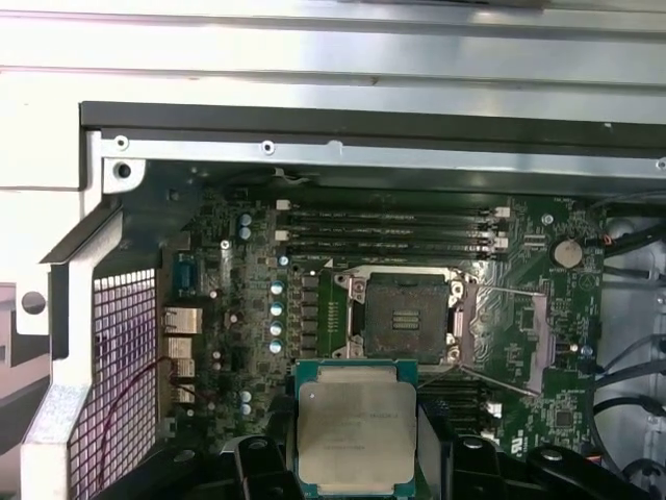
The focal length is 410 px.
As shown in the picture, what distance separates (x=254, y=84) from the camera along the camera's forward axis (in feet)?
1.03

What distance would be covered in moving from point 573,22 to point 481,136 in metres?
0.26

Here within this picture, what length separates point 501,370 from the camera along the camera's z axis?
0.30 meters

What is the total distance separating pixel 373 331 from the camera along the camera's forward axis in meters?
0.29

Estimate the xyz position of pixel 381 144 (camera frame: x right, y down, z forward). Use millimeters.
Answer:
(17, -38, 141)

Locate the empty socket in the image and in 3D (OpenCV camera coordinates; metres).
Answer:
(405,316), at (0.052, 0.044, 0.295)

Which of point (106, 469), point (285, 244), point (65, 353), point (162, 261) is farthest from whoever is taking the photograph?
point (285, 244)

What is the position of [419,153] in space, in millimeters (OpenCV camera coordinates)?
(30, -35, 142)

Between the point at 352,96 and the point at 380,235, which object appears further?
the point at 352,96

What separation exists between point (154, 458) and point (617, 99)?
0.38 metres

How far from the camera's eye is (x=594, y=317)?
30.0 centimetres

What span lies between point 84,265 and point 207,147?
0.07 meters

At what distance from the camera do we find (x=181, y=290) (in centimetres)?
28.5

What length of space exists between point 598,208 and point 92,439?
33.8cm

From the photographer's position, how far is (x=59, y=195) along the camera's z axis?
0.465 ft

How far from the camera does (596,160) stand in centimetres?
14.4

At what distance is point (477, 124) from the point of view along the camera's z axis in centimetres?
14.1

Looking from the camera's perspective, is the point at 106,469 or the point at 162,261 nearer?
the point at 106,469

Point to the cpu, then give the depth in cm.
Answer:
(354, 425), 14.5 cm
